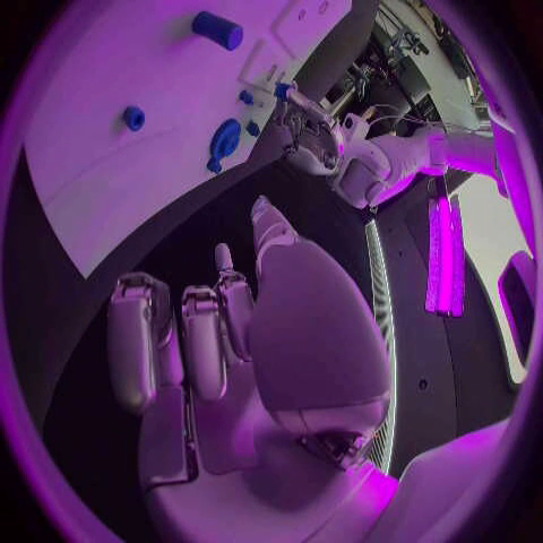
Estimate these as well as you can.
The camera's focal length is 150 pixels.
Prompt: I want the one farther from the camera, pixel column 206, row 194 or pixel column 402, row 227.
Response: Pixel column 402, row 227.

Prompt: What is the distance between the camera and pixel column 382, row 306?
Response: 130.4 cm.

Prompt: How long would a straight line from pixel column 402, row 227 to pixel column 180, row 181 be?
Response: 231.9 cm.

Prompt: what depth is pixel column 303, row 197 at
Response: 137.5 cm.

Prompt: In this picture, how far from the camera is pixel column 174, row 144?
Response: 13.2 cm.

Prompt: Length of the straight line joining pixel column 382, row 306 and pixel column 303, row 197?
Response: 120.8 cm.

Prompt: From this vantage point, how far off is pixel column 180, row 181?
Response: 19.3 cm.

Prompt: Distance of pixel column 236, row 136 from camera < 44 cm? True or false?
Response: True.

